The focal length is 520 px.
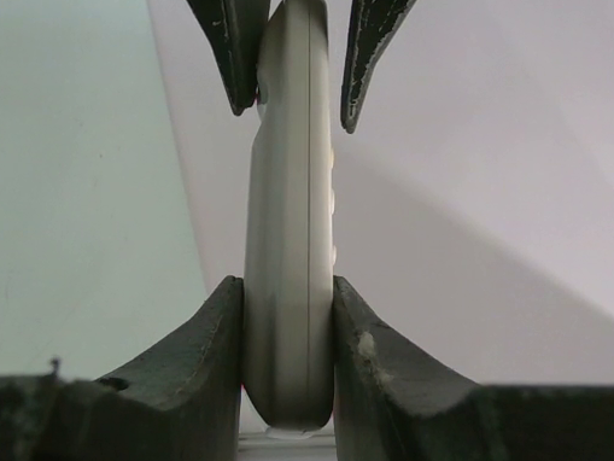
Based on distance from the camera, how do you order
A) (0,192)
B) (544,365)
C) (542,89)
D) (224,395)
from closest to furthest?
(224,395)
(0,192)
(542,89)
(544,365)

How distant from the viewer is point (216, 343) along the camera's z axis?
0.09m

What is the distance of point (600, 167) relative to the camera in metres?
0.76

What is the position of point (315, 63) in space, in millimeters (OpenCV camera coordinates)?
(2, -48, 149)

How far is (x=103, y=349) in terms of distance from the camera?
554 millimetres

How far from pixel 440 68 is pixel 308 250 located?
0.68 meters

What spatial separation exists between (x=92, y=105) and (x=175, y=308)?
31.5 cm

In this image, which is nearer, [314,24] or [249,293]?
[249,293]

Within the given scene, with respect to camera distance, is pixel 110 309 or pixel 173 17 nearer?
pixel 110 309

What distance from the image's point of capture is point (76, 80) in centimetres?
55.3

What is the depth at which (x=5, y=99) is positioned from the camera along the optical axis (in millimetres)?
438

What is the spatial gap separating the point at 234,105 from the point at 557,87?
69.2cm

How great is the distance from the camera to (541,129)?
0.75 meters

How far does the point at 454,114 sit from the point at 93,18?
50.0 cm

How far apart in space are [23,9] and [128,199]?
24.7cm

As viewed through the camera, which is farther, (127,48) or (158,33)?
(158,33)

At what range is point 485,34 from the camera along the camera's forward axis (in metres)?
0.72

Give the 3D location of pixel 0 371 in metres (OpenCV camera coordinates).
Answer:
(-0.244, 0.112, 0.402)

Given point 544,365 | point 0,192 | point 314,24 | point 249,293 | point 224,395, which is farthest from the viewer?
point 544,365

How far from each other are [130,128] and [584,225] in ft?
2.20

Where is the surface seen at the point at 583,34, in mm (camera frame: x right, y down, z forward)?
(374, -266, 709)

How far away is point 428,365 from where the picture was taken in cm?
8.3

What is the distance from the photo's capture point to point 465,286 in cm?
84.1
